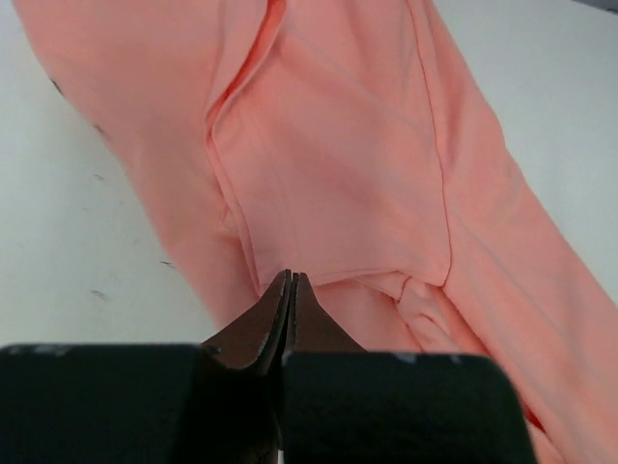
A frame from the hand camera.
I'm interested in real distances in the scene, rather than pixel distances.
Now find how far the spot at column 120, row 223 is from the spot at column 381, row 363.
approx. 7.8 inches
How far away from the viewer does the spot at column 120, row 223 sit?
approx. 7.8 inches
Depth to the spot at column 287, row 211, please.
approx. 7.7 inches
